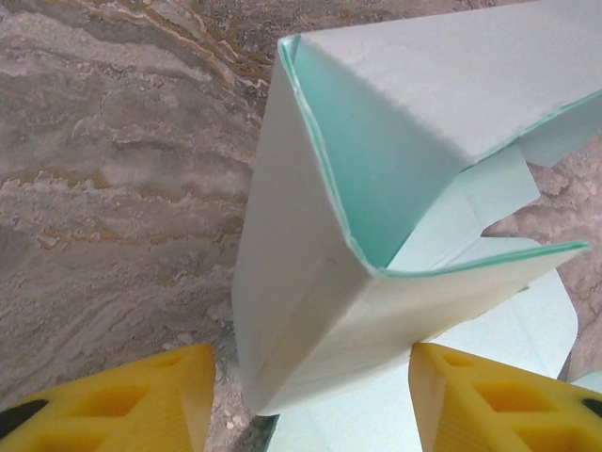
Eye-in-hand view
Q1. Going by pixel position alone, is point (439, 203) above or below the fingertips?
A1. Above

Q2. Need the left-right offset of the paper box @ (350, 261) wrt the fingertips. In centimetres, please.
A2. Right by 0.6 cm

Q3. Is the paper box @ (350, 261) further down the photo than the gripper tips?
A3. No

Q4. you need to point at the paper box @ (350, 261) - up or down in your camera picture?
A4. Up

